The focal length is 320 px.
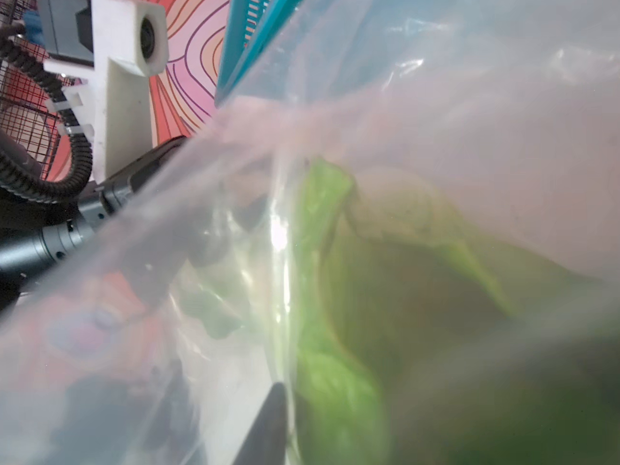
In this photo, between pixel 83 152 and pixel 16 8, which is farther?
pixel 16 8

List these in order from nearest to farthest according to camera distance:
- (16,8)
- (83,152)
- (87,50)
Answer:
(87,50) < (83,152) < (16,8)

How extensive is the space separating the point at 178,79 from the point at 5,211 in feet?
1.90

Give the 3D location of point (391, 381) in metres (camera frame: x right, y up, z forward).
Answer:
(0.034, -0.058, 0.136)

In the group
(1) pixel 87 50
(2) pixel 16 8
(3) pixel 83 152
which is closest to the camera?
(1) pixel 87 50

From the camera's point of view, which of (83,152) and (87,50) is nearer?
(87,50)

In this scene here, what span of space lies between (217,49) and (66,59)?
0.61 metres

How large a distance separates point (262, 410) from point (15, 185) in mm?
172

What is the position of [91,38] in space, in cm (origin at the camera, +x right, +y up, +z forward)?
(-10.3, 8.6, 15.3)

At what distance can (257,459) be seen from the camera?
0.223 ft

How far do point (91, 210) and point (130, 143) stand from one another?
0.04m

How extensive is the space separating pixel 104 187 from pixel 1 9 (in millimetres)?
599

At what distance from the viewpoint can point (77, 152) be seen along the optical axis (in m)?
0.18

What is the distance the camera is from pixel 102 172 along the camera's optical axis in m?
0.18

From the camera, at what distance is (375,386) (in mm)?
130

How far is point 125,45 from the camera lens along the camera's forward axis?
15.3 centimetres

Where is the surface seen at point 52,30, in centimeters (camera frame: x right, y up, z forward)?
(-12.0, 8.8, 15.2)

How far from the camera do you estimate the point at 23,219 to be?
193 millimetres

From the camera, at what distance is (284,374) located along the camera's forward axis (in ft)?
0.47

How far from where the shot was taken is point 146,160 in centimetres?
18.1

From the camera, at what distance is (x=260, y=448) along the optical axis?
71 millimetres

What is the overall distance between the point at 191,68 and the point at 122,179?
614mm
